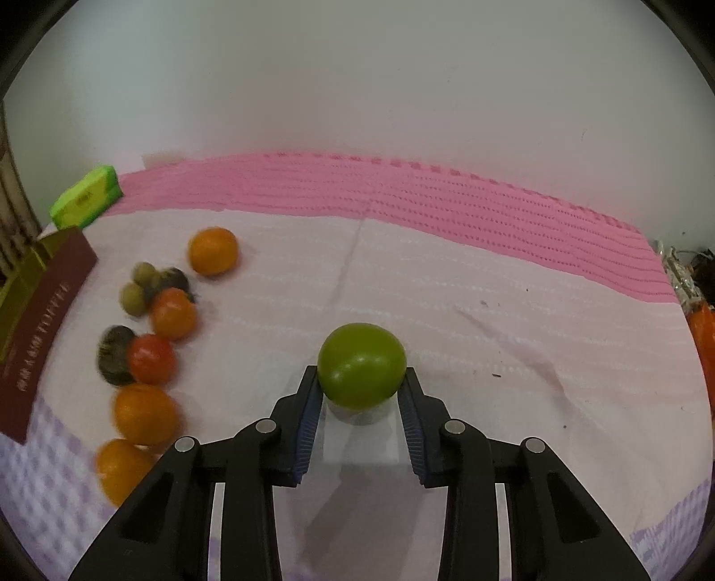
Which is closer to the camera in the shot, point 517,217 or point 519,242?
point 519,242

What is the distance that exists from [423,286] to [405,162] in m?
0.214

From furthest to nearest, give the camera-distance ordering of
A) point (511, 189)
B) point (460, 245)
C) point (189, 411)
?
point (511, 189) > point (460, 245) > point (189, 411)

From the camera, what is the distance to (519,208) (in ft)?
0.890

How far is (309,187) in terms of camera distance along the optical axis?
272mm

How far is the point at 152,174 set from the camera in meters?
0.334

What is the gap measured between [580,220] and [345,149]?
0.337 m

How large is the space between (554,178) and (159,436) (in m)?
0.491

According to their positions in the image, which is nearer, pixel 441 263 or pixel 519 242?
pixel 441 263

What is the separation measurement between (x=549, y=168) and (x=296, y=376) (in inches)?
15.70

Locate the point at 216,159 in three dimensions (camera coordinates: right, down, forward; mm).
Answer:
(-218, -216, 335)

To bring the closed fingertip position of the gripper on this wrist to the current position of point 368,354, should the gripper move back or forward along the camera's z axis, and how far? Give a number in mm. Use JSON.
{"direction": "back", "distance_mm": 23}

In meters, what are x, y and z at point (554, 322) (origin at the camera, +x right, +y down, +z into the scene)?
(0.151, 0.016, 0.174)

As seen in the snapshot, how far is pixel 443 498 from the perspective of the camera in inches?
4.16

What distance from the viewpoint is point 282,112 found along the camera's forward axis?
292mm

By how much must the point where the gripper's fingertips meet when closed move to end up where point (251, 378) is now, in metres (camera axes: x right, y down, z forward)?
(-0.062, 0.007, 0.013)

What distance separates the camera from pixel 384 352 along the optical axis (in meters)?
0.107

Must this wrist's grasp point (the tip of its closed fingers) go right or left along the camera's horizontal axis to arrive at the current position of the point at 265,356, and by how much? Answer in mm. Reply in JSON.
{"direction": "left", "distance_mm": 56}

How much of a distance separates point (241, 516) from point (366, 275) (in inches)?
6.56

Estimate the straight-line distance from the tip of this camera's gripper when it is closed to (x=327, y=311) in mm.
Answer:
58

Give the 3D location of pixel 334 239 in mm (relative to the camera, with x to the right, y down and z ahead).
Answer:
(-21, -51, 217)

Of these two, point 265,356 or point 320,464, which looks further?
point 265,356

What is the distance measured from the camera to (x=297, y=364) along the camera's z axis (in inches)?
5.88

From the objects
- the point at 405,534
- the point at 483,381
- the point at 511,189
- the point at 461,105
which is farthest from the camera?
the point at 511,189

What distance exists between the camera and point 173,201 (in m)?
0.264

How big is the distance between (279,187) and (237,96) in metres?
0.179

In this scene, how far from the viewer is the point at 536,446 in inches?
2.48
